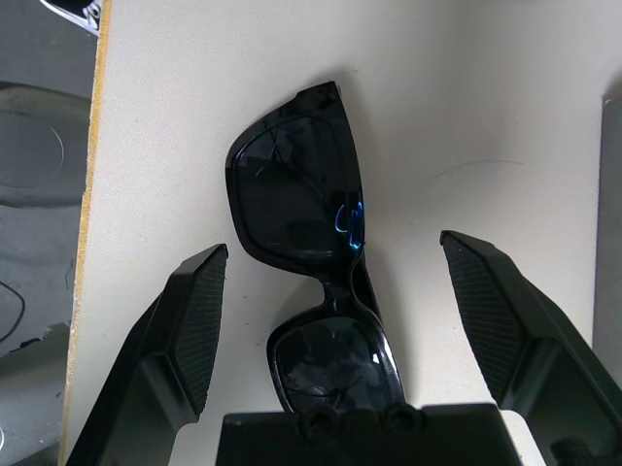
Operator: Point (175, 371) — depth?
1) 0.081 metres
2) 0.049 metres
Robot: 1) 0.081 metres
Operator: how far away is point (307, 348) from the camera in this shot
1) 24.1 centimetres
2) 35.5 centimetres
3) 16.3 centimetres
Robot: 3) 16.3 centimetres
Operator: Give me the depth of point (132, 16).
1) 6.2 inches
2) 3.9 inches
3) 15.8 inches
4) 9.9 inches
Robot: 1) 6.2 inches
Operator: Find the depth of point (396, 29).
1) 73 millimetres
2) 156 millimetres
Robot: 2) 156 millimetres
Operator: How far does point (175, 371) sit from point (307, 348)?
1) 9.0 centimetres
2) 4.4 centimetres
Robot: 1) 9.0 centimetres
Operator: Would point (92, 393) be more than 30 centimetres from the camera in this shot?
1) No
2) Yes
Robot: 1) No
